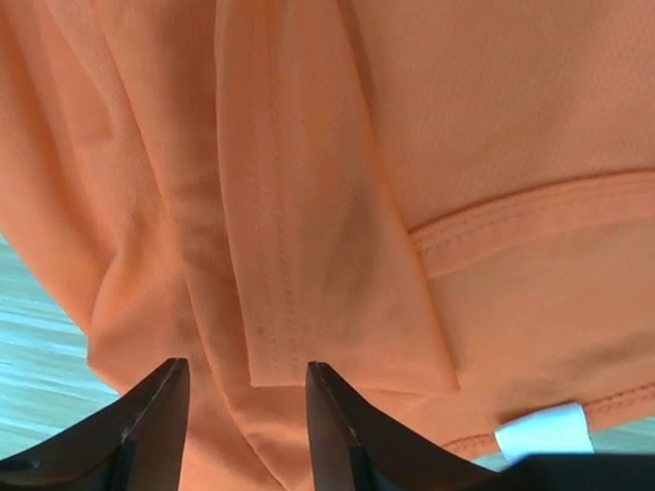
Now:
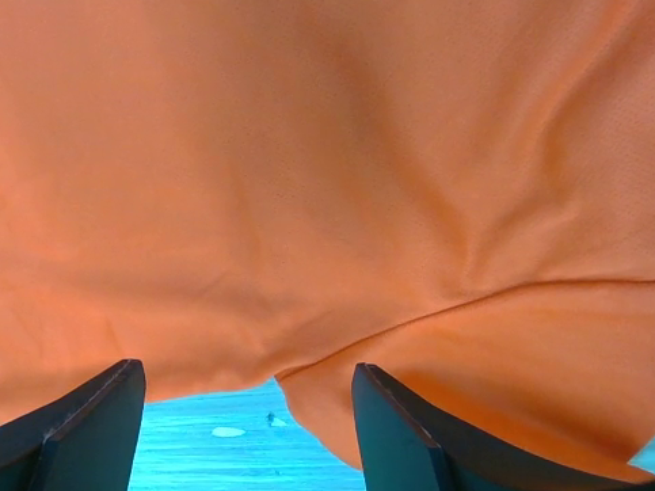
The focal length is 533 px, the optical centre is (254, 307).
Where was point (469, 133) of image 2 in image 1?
out of view
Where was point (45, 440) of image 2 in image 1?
on the gripper
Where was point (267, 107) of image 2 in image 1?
out of view
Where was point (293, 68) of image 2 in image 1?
out of view
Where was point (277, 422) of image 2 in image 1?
hidden
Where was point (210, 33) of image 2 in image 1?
out of view
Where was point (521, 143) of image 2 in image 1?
out of view
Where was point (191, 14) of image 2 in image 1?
out of view
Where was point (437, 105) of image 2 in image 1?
out of view
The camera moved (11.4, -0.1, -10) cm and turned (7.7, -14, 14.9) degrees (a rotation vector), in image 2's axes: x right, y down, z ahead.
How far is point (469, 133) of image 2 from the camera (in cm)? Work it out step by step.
Match in image 1: out of view, so can't triangulate
Depth by eye ~ 17.1 cm
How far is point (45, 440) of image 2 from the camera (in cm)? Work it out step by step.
Match in image 1: it moves with the camera, so can't triangulate
Depth by eye ~ 8.6 cm
